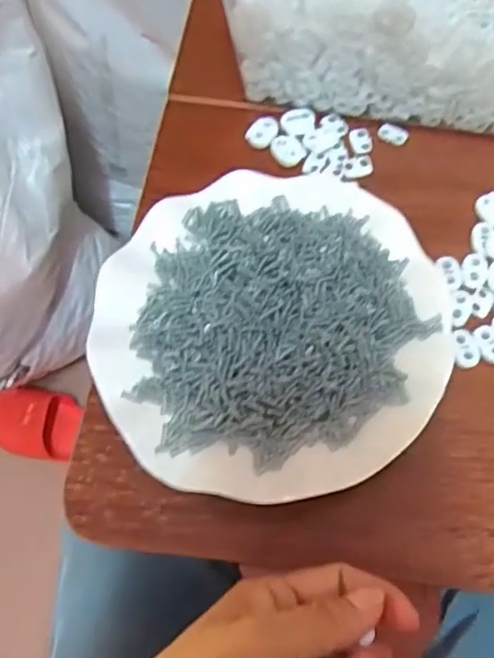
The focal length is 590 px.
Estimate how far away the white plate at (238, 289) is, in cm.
32.1
